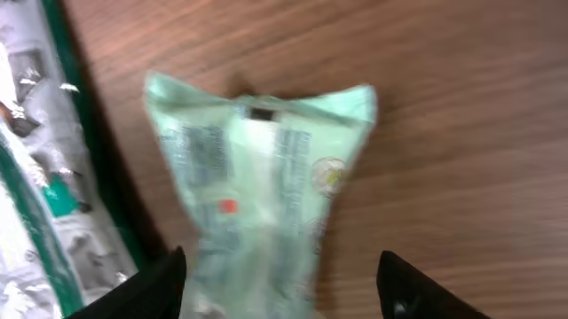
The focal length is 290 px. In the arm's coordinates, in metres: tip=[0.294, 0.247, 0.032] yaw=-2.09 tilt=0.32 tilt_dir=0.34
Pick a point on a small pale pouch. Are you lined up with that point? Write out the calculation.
Small pale pouch: pixel (258, 178)
Where the gripper would land: (286, 251)
Offset right in the picture ≈ -0.010 m
Offset up in the picture ≈ 0.027 m
Picture right, in the arm's axes = (cos(yaw), sin(yaw)) = (cos(-2.09), sin(-2.09)) = (-0.496, -0.868)
Picture up, in the arm's axes = (-sin(yaw), cos(yaw)) = (0.868, -0.496)
Move = offset right × picture right + offset up × picture up = -0.010 × (-0.496, -0.868) + 0.027 × (0.868, -0.496) = (0.028, -0.005) m
Target = tip + move = (0.294, 0.247) + (0.028, -0.005) = (0.322, 0.242) m
Length of the move = √(0.028² + (-0.005)²) = 0.028 m
Lined up (within 0.02 m)? 0.028 ≥ 0.02, so no
